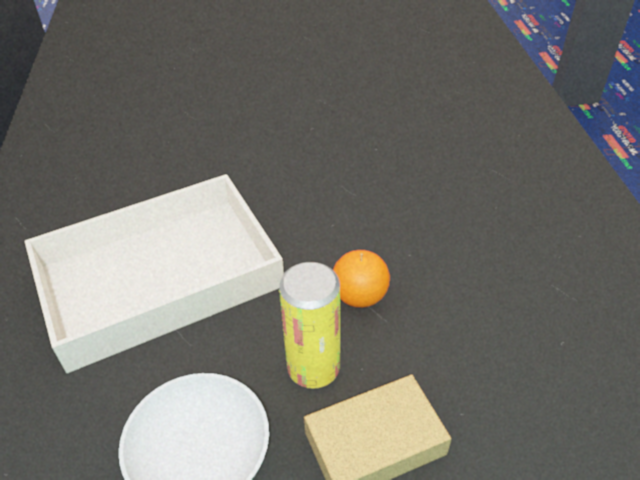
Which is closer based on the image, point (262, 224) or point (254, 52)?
point (262, 224)

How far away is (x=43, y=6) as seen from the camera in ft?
8.95

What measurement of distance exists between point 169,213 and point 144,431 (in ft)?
0.97

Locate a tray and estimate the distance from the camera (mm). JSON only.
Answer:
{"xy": [150, 270], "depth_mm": 729}

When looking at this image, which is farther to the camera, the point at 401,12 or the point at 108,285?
the point at 401,12

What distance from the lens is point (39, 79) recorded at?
41.16 inches

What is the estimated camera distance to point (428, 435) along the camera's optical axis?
545mm

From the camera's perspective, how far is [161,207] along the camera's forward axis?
2.505 ft

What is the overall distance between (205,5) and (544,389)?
98.4 cm

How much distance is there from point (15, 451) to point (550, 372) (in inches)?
20.54

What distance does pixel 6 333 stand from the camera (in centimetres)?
67.2

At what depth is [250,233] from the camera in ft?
2.48

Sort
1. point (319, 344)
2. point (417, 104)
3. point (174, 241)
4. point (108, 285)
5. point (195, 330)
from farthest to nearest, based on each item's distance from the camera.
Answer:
point (417, 104)
point (174, 241)
point (108, 285)
point (195, 330)
point (319, 344)

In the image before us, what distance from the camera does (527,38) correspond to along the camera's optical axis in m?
2.44

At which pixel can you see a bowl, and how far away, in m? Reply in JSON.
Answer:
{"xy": [195, 432], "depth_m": 0.581}

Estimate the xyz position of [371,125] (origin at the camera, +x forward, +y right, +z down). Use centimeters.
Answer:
(93.2, 7.8, -17.2)

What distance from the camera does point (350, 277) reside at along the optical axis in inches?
25.63

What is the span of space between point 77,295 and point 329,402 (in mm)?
317

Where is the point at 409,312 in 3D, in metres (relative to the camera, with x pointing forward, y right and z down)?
(0.681, 0.099, 0.080)
